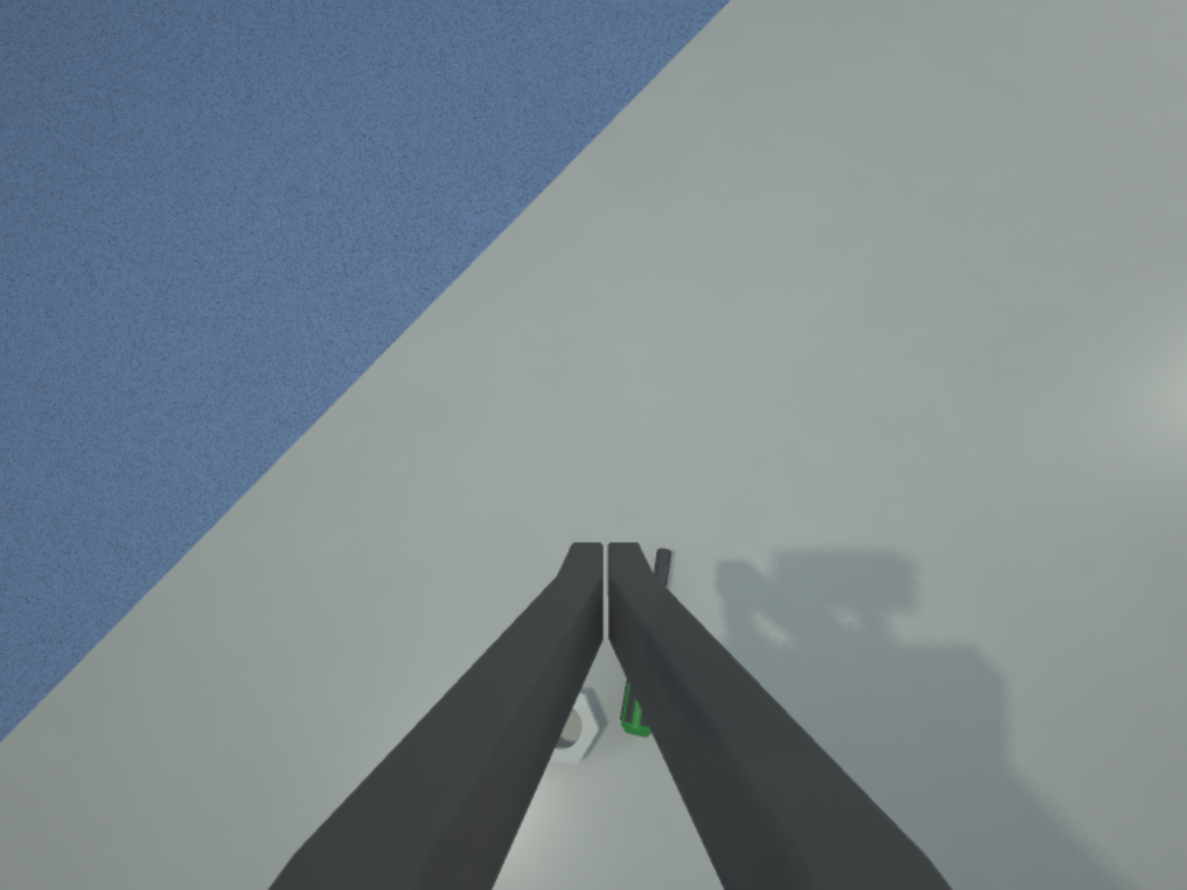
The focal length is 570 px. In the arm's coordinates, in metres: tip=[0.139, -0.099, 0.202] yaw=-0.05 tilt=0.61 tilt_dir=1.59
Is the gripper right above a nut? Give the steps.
Nut: at (586, 737)
Going straight down, the gripper lands at: (624, 649)
Gap right in the picture ≈ -0.020 m
Gap up in the picture ≈ -0.043 m
Picture right, in the arm's axes = (cos(yaw), sin(yaw)) = (cos(-0.05), sin(-0.05)) = (0.999, -0.050)
Picture up, in the arm's axes = (-sin(yaw), cos(yaw)) = (0.050, 0.999)
Move = gap right × picture right + gap up × picture up = -0.020 × (0.999, -0.050) + (-0.043) × (0.050, 0.999) = (-0.022, -0.042) m
Target = tip + move = (0.139, -0.099) + (-0.022, -0.042) = (0.117, -0.141) m
Length of the move = √((-0.022)² + (-0.042)²) = 0.047 m
Lined up (within 0.02 m)? 0.047 ≥ 0.02, so no
